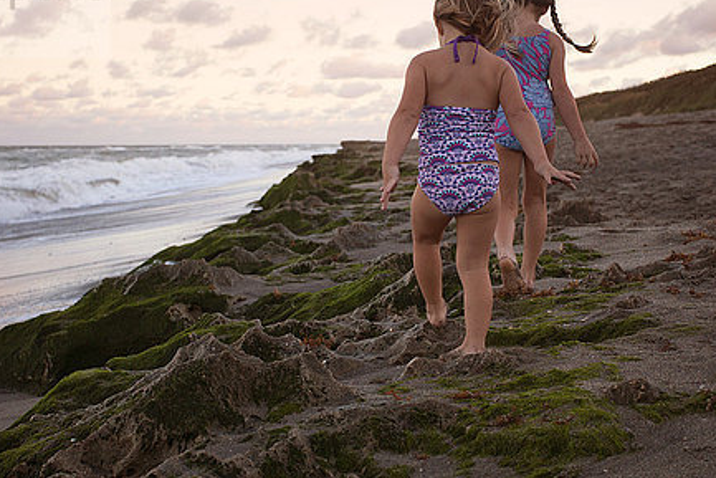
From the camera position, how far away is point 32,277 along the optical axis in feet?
35.5

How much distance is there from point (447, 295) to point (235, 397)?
2.50 meters

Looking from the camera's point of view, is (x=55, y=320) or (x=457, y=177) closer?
(x=457, y=177)

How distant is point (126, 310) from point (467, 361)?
392 centimetres

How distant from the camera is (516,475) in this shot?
2.63 meters

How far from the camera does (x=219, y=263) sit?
836 centimetres

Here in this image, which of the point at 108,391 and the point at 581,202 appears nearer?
the point at 108,391

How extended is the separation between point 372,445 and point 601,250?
15.1 feet

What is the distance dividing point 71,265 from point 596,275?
8395mm

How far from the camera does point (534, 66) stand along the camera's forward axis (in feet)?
18.2

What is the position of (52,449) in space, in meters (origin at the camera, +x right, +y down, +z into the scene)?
(-1.34, 0.92, 3.39)

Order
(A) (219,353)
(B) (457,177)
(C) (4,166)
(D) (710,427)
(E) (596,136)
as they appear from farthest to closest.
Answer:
(C) (4,166), (E) (596,136), (B) (457,177), (A) (219,353), (D) (710,427)

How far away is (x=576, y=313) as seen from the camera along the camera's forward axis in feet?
15.3

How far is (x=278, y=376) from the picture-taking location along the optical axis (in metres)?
3.46

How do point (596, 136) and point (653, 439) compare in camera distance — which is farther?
point (596, 136)

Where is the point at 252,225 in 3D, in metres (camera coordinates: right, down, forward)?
(-1.54, -0.19, 11.42)

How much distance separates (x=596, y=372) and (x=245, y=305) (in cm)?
388

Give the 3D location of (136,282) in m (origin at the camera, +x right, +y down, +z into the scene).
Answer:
(-2.14, 0.42, 7.52)

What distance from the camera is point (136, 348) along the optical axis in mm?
6529

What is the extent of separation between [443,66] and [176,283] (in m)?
4.08

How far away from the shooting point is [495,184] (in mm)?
4193

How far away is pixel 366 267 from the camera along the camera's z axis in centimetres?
747

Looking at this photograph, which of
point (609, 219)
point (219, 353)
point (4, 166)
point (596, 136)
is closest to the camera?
point (219, 353)
